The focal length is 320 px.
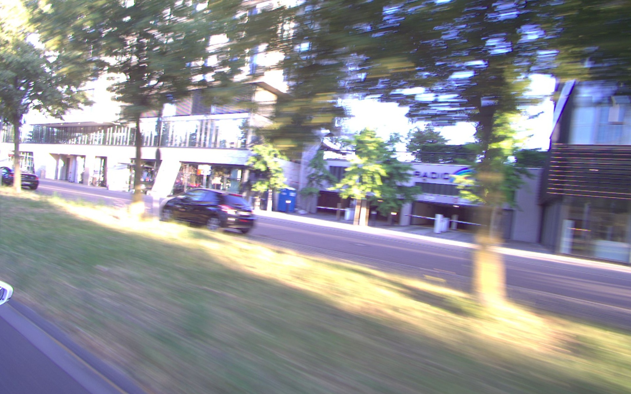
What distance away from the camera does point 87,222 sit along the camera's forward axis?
32.1 ft

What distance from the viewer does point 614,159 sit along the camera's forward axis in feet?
48.8

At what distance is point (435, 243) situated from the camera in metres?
15.8

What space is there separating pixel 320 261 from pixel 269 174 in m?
19.7

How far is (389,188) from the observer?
25.4 meters

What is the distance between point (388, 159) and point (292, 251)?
17.7m

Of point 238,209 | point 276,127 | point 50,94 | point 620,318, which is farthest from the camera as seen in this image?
point 50,94

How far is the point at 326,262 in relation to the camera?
287 inches

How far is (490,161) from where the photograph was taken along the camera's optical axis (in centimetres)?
500

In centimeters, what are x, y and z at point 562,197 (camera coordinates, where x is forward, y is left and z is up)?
(1525, -1155, 39)

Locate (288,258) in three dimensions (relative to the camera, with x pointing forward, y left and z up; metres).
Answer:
(7.51, 0.66, -1.17)

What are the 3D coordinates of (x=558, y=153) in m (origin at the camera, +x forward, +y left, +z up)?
(15.39, -11.48, 2.40)

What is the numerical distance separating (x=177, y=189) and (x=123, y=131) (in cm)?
3357

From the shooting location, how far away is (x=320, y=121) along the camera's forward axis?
4729 millimetres

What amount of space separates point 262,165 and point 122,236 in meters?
16.5

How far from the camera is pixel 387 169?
81.1 feet

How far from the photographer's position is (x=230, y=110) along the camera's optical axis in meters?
5.46

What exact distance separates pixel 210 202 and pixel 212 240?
284cm

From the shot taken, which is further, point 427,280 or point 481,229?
point 427,280

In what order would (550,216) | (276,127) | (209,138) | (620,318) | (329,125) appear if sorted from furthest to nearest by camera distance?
(209,138), (550,216), (620,318), (276,127), (329,125)

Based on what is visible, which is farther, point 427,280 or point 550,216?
point 550,216

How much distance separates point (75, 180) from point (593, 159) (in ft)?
165

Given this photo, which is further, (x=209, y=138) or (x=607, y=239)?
(x=209, y=138)
